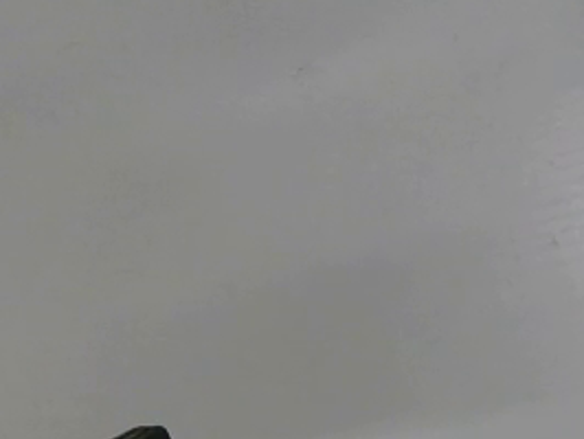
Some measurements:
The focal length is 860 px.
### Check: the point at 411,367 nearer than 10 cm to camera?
Nope

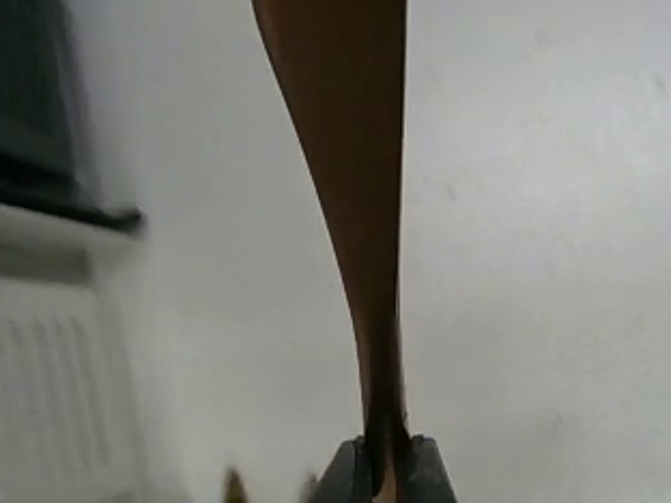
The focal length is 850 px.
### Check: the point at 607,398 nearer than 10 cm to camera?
Nope

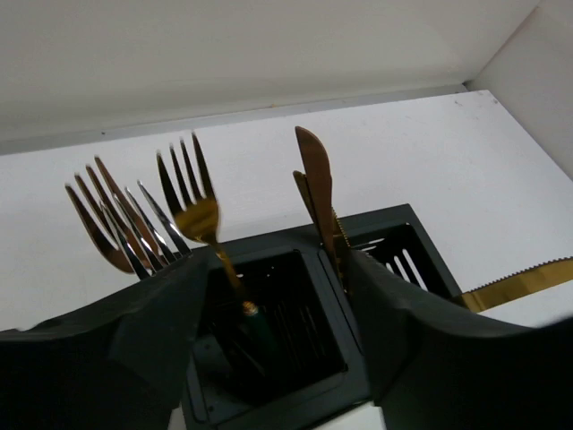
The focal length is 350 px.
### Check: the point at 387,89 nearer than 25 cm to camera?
Nope

